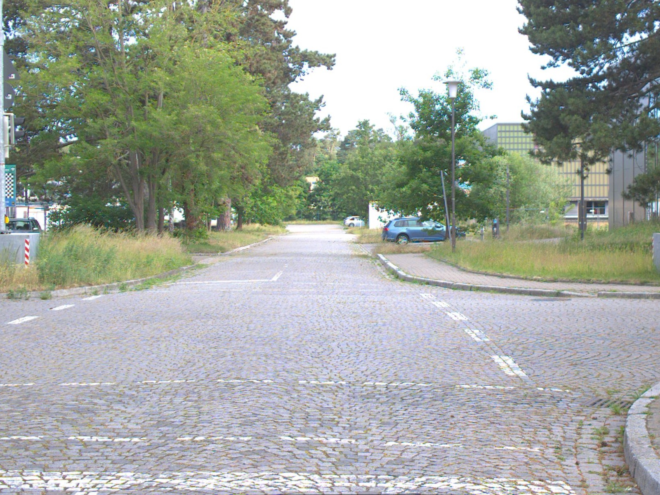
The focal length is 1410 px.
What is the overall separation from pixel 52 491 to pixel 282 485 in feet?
4.27

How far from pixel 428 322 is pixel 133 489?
36.7ft

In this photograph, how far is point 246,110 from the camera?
5679cm

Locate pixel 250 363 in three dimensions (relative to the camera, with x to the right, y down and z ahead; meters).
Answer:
(-0.78, 1.14, 13.97)

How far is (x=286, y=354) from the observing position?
48.7 feet

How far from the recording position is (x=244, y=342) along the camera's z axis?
54.1 ft

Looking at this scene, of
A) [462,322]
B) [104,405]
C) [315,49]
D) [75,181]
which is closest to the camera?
[104,405]

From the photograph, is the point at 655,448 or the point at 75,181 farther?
the point at 75,181

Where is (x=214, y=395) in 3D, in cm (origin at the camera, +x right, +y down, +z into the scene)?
(-96, 123, 1178)

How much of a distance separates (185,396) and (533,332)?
22.9ft

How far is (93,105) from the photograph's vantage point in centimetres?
5853

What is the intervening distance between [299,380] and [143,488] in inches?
184

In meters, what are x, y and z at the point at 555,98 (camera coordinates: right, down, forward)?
(6.91, -4.55, 43.25)

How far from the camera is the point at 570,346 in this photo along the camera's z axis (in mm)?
16105

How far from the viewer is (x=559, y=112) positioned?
4414cm

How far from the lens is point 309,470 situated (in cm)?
857

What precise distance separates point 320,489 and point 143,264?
2575 cm

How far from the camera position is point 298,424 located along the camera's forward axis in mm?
10243

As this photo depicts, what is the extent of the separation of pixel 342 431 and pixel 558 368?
4585 mm

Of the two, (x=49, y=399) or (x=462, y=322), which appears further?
(x=462, y=322)

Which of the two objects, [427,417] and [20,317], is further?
[20,317]

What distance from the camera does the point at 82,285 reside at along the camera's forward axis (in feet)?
90.2

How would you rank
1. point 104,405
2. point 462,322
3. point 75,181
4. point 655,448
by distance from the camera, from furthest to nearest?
point 75,181 > point 462,322 > point 104,405 > point 655,448
